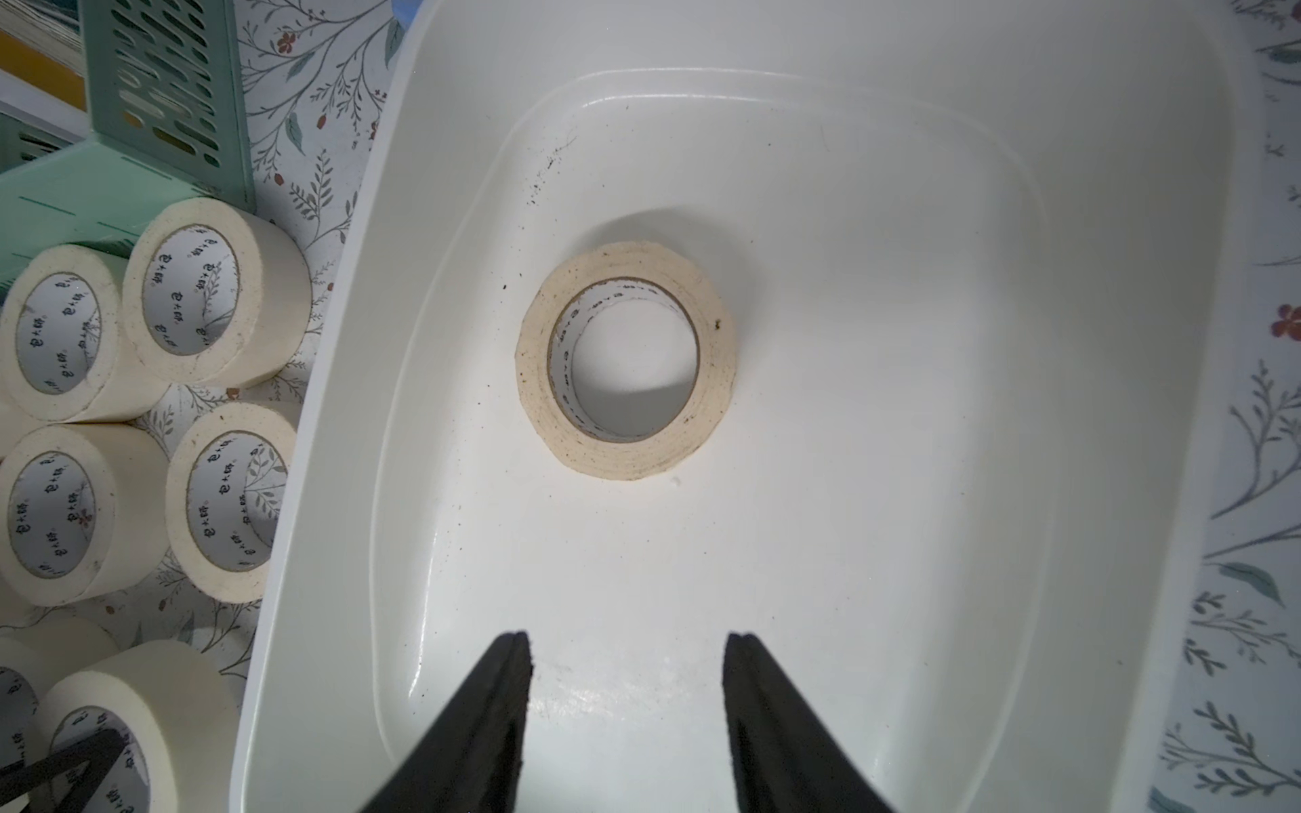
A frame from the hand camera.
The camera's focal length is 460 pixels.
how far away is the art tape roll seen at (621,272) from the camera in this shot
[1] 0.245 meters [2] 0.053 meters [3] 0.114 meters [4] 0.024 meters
[1]
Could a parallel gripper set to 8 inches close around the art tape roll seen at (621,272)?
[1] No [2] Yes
[2]
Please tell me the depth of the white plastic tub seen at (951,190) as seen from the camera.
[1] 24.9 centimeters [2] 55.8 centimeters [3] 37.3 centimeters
[1]
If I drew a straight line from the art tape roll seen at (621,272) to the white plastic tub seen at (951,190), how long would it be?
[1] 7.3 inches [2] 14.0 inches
[1]
